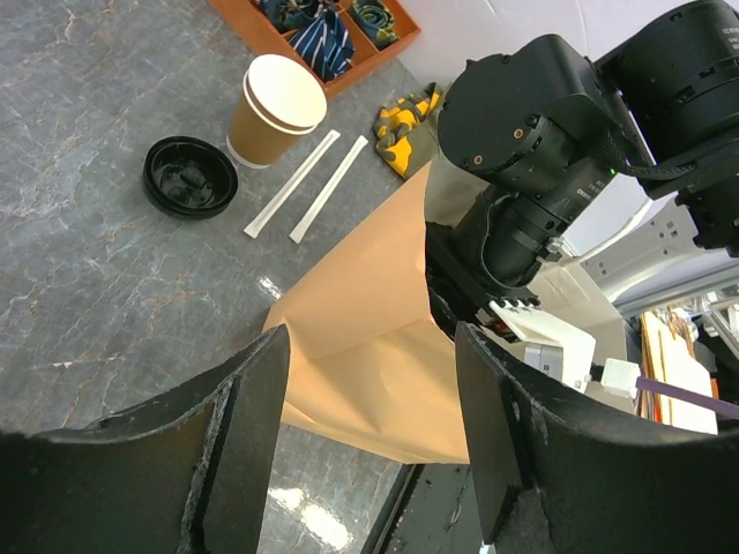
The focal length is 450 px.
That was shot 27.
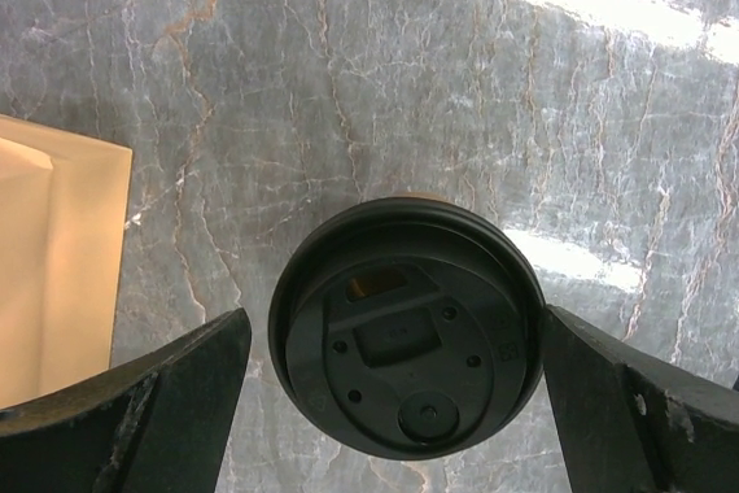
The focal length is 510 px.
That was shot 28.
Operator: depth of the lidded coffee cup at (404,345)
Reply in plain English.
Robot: Its depth is about 150 mm.
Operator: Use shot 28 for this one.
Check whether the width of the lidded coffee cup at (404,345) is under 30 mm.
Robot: Nope
